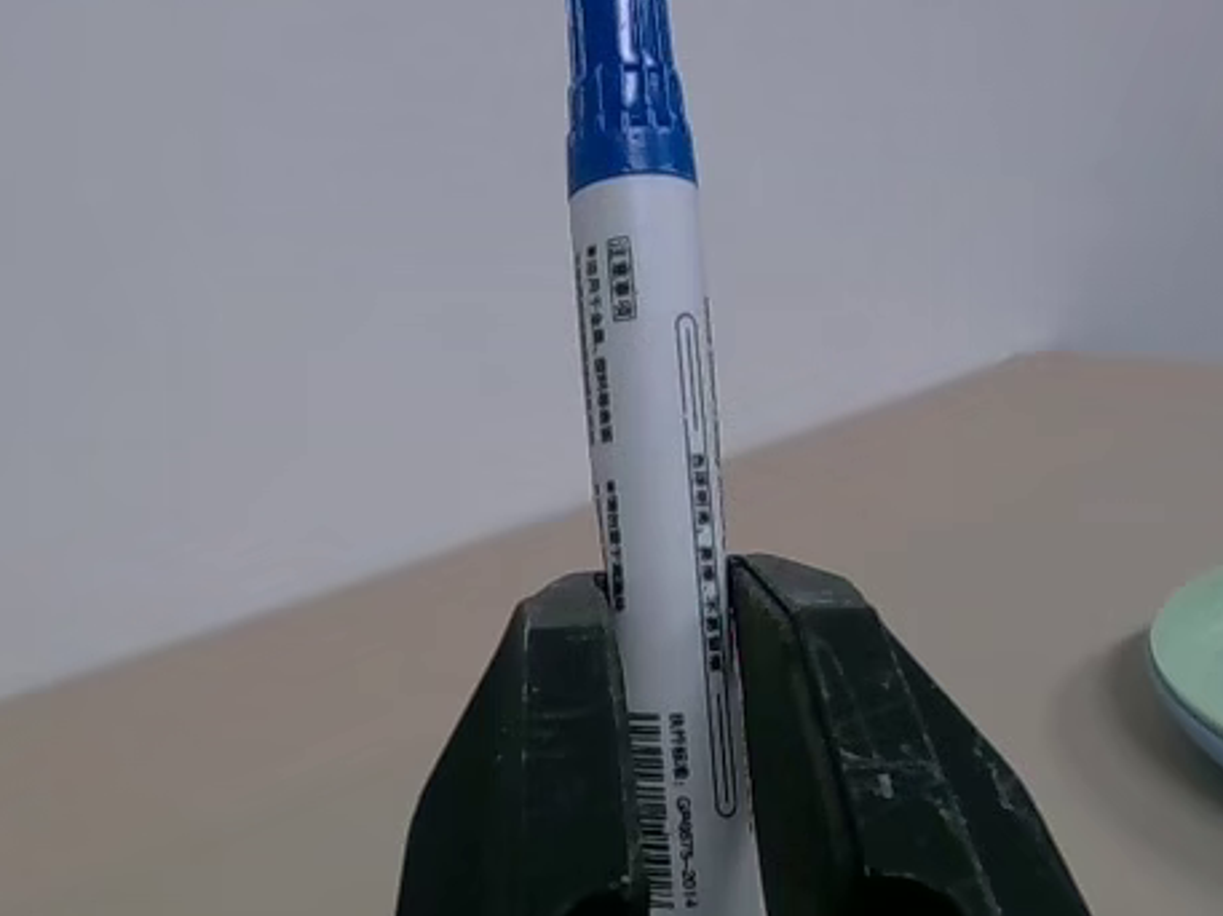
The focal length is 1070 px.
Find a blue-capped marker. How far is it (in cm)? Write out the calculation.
Pixel: (632, 151)
Edges: (594, 494), (719, 482)
Size in pixels = sqrt((719 - 594)^2 + (494 - 482)^2) = 126 px
True size ≈ 1.2 cm
Distance from the camera = focal length * true size / size in pixels = 1070 * 1.2 / 126 = 10.2 cm
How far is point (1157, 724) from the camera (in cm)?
36.6
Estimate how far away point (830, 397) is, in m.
0.789
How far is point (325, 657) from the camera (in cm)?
50.4
